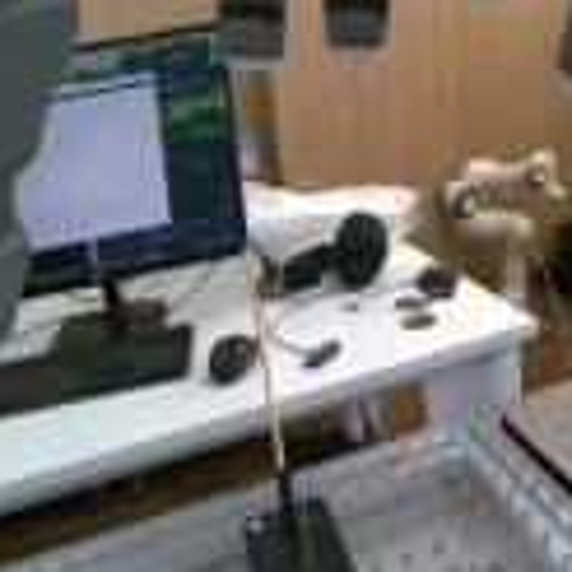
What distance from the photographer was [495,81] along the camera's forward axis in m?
2.850

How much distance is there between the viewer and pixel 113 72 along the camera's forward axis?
1.145m

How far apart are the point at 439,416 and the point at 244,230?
17.03 inches

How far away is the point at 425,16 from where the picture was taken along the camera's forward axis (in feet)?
8.870

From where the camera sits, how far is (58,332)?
1.220m

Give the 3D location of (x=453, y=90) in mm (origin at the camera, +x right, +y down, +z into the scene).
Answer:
(757, -665, 2795)

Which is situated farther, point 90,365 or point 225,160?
point 225,160

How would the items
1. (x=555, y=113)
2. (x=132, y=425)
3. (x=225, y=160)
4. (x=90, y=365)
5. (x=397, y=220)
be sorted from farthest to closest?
(x=555, y=113), (x=397, y=220), (x=225, y=160), (x=90, y=365), (x=132, y=425)

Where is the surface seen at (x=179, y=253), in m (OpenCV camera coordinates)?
(-0.192, -0.046, 1.171)

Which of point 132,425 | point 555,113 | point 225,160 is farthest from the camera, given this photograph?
point 555,113

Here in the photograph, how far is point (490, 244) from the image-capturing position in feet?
9.515

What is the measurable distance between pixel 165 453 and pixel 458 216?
2.135 meters

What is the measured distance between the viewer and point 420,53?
2.724m

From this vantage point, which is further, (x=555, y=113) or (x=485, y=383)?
(x=555, y=113)

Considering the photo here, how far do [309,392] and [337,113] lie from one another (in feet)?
6.257

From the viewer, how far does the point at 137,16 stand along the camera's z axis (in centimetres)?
257.6

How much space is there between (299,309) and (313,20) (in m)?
1.662

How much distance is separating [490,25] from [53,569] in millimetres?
2743

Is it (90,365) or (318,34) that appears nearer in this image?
(90,365)

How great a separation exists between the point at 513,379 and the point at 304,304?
384 mm

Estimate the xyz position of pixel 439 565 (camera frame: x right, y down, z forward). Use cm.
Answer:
(11.0, 14.9, 45.9)

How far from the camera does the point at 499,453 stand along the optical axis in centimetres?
55.8

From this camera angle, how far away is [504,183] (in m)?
2.815
